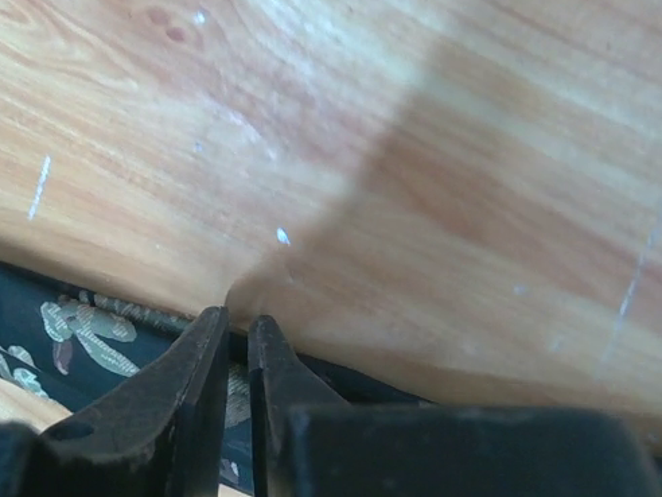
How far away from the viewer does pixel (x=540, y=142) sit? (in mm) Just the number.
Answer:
114
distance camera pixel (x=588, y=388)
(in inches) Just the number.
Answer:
5.3
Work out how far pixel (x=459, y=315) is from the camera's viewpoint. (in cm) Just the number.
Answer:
13.4
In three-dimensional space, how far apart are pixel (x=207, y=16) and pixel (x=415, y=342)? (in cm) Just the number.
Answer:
8.7
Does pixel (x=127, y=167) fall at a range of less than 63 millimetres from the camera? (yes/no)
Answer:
no
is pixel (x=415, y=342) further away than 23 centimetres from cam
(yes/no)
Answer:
no
